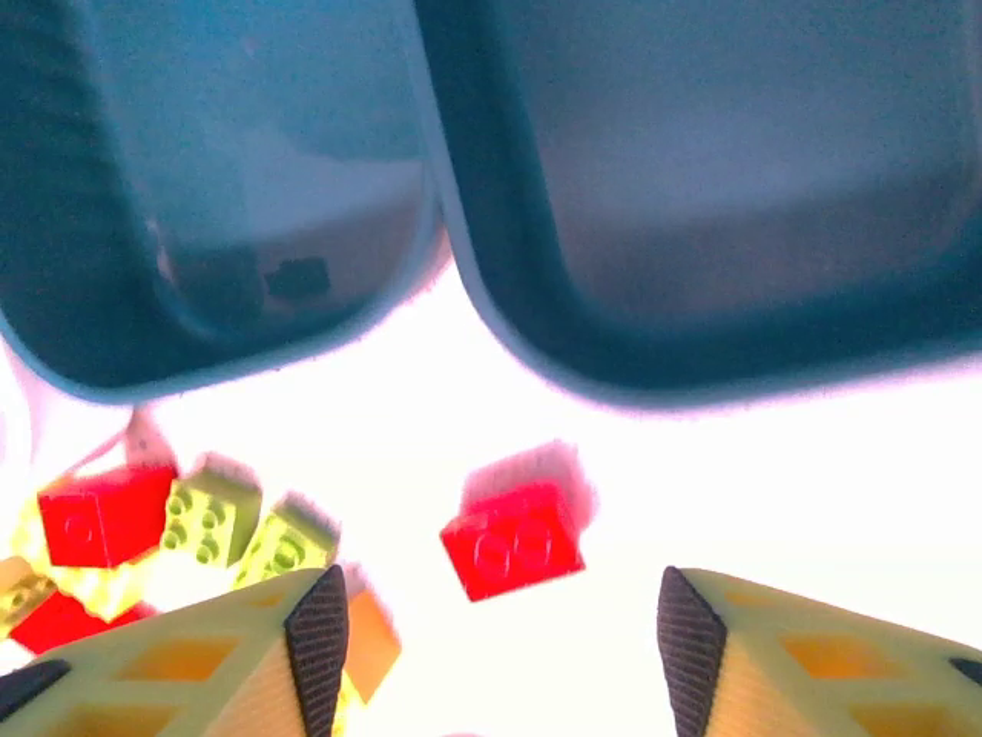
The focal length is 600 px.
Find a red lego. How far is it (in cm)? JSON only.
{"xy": [513, 541], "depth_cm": 20.7}
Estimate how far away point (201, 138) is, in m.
0.238
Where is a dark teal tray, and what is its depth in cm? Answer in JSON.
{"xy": [711, 200], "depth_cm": 19.6}
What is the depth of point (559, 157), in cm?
20.5
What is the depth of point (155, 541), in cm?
25.4
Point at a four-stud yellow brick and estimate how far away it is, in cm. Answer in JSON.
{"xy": [212, 510], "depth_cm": 24.2}
